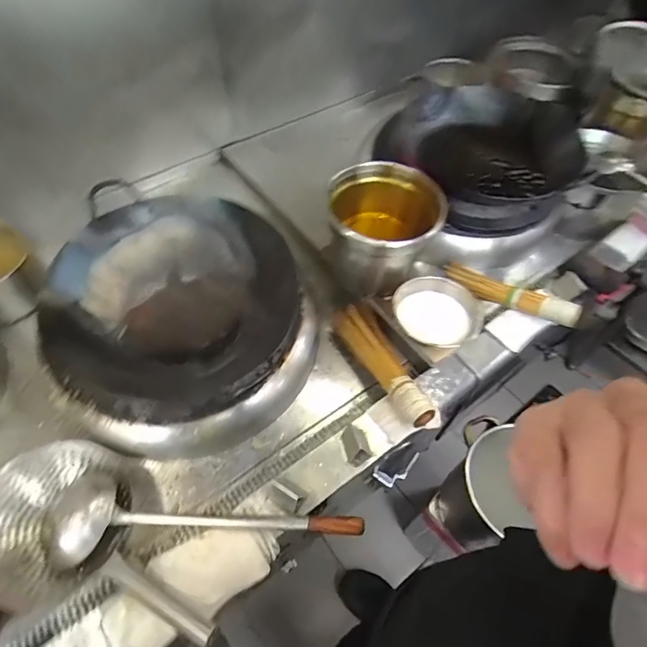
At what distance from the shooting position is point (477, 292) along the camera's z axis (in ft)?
3.33

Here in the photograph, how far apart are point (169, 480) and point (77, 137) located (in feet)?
3.66

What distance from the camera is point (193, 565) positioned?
0.68m

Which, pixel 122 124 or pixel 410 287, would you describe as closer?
pixel 410 287

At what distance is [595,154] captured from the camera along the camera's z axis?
1237 millimetres

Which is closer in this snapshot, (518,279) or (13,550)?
(13,550)

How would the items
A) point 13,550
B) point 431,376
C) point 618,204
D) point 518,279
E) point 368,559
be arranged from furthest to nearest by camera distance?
point 368,559, point 618,204, point 518,279, point 431,376, point 13,550

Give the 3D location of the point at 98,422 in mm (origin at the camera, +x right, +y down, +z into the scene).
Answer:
(-394, 175, 775)

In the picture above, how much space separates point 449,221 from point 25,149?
1.24m

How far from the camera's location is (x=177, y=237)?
0.94 m

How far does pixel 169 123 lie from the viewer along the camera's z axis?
140.7 cm

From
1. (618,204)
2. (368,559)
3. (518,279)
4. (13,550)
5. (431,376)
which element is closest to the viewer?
(13,550)

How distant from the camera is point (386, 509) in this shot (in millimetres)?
1461

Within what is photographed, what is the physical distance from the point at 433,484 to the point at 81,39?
1.71 m

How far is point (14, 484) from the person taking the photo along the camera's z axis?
72.7 centimetres

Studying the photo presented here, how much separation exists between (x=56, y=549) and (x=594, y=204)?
1.47 m

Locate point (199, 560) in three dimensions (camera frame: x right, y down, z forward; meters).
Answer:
(-0.193, 0.369, 0.687)

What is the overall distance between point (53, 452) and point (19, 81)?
1053 mm

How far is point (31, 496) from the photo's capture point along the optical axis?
74.2cm

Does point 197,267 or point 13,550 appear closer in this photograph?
point 13,550

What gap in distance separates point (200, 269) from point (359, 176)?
1.273ft

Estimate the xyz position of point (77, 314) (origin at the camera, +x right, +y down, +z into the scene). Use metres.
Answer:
(-0.442, -0.017, 0.794)

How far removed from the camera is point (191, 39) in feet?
3.97
